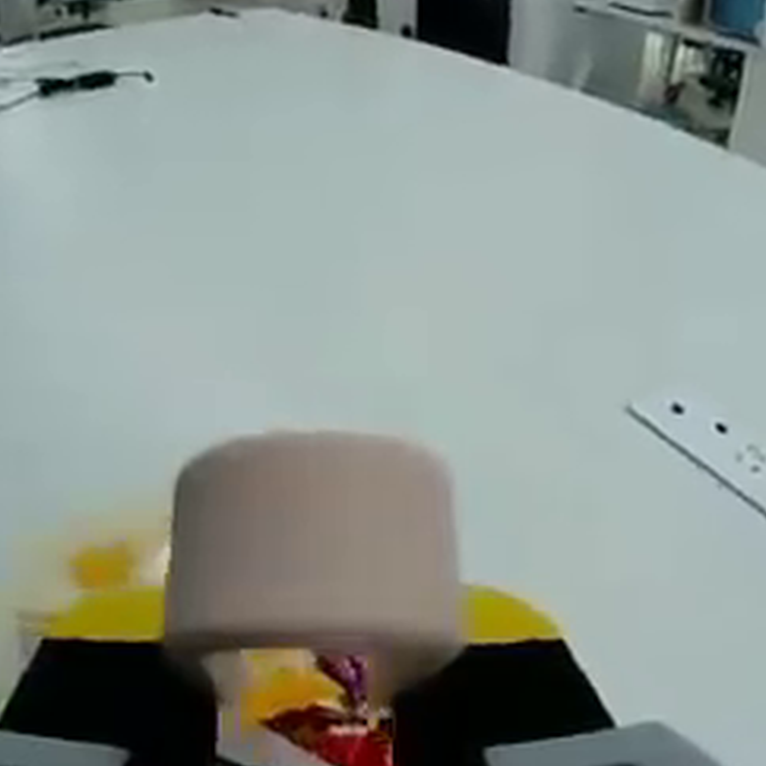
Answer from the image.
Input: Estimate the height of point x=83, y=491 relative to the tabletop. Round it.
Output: 0 centimeters
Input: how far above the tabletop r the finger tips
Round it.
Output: 17 centimeters
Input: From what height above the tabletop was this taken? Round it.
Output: 28 centimeters
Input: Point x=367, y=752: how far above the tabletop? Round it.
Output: 2 centimeters
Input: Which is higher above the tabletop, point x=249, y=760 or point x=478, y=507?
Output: Point x=249, y=760
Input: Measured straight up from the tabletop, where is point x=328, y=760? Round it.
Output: 2 centimeters
